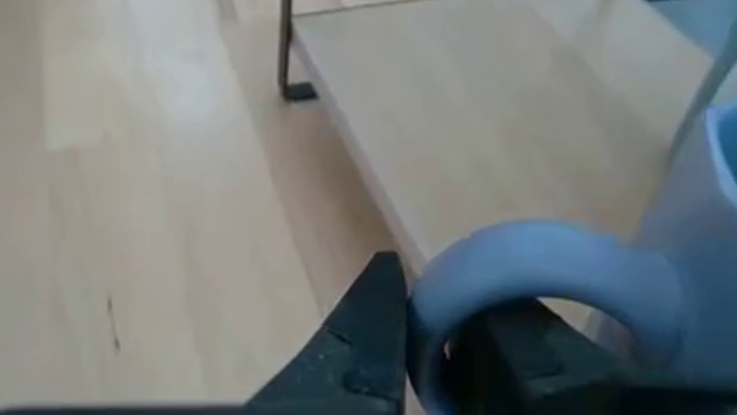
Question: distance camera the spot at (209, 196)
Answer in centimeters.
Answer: Roughly 25.8 cm

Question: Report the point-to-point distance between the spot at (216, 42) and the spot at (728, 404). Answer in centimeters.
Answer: Roughly 32.6 cm

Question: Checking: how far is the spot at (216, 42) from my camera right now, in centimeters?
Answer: Roughly 32.7 cm

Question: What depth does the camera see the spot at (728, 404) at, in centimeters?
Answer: Roughly 3.6 cm

